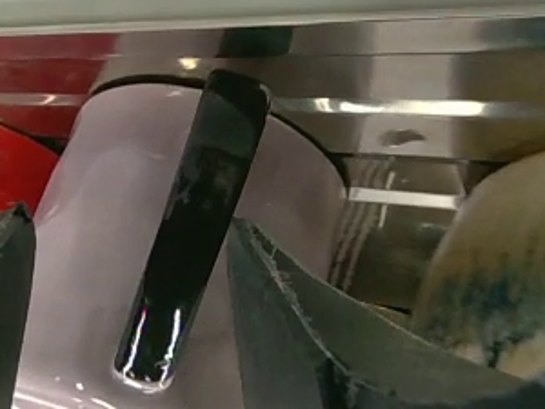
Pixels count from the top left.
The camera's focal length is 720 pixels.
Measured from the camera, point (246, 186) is 0.173 meters away.
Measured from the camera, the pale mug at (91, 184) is 0.178 meters away.
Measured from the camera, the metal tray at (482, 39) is 0.149 meters away.
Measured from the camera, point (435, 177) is 0.200 meters away.
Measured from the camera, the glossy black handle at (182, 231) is 0.155 meters away.
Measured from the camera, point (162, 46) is 0.173 meters away.
